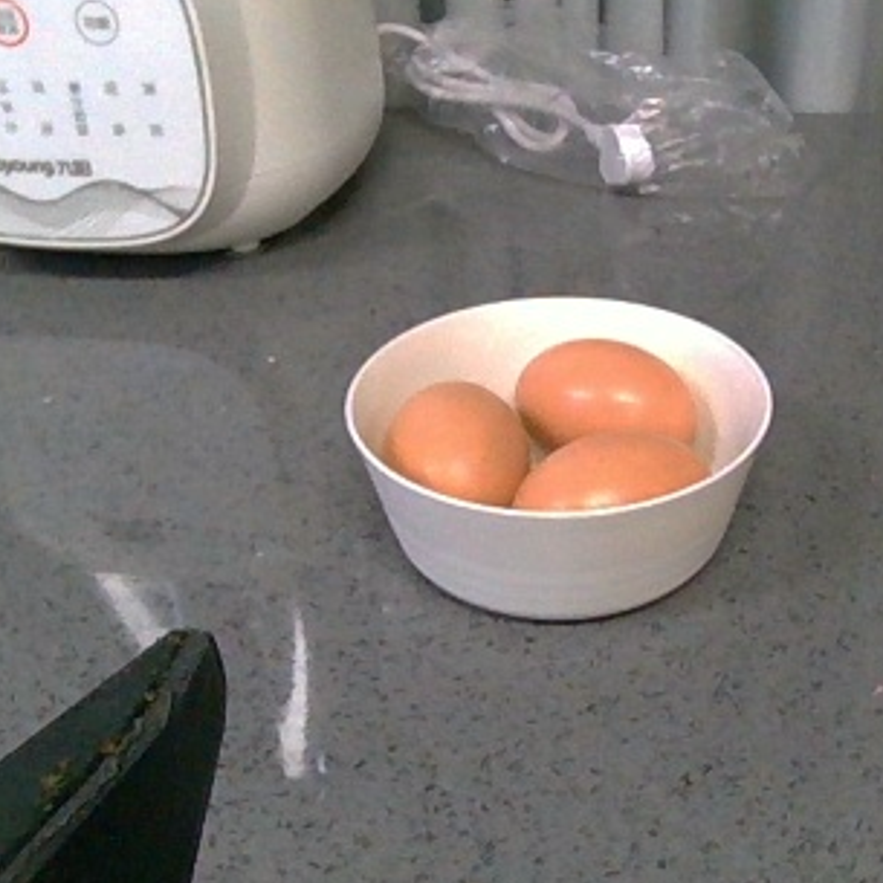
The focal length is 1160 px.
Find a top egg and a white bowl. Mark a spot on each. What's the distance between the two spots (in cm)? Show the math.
Top egg: pixel (589, 383), depth ≈ 34.8 cm
White bowl: pixel (557, 565), depth ≈ 29.2 cm
Offset in the image plane ≈ 4.8 cm
Depth offset = 34.8 - 29.2 = 5.6 cm
Distance = √(offset in the image plane² + depth offset²) = √(4.8² + 5.6²) = 7.4 cm
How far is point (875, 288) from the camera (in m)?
0.508
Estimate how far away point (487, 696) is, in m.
0.290
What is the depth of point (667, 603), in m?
0.321
